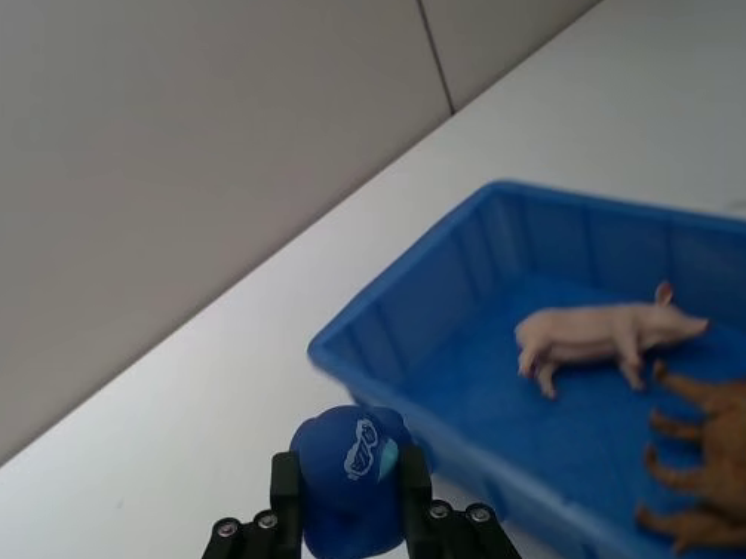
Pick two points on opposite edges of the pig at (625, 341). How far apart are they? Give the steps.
True size: about 9.5 cm
Opposite edges: (518, 365), (708, 324)
Size in the image = sqrt((708 - 518)^2 + (365 - 324)^2) = 194 px
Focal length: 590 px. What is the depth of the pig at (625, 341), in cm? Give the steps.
Distance = focal length * true size / size in the image = 590 * 9.5 / 194 = 28.9 cm
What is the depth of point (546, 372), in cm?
31.8
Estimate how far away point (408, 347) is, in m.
0.342
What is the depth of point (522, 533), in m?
0.280
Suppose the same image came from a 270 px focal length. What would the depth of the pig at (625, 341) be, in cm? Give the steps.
Distance = focal length * true size / size in the image = 270 * 9.5 / 194 = 13.2 cm
